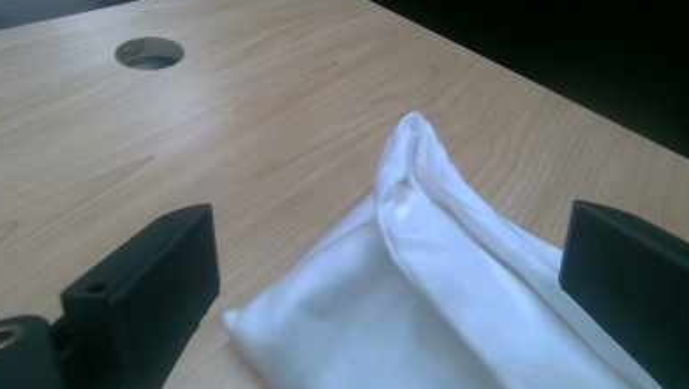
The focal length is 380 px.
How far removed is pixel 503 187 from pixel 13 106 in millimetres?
321

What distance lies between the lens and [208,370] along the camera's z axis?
15.8 cm

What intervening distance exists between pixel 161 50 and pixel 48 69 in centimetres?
7.9

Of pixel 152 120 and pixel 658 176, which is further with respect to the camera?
pixel 658 176

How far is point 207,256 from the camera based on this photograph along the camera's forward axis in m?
0.09

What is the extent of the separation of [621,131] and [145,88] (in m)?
0.39

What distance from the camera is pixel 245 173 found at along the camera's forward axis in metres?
0.23

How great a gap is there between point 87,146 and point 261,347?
167mm

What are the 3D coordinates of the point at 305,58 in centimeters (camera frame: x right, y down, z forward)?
(-3.3, -11.7, 33.1)

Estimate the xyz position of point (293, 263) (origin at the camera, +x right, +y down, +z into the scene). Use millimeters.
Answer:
(-26, 35, 198)

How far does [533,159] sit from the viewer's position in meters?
0.29

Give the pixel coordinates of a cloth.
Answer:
(372,293)

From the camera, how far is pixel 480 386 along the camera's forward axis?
162 mm

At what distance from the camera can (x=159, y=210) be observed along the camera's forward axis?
206 millimetres

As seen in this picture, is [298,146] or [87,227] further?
[298,146]

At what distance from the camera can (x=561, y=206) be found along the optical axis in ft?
0.84

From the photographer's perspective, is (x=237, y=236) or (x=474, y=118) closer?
(x=237, y=236)

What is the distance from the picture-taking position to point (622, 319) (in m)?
0.07
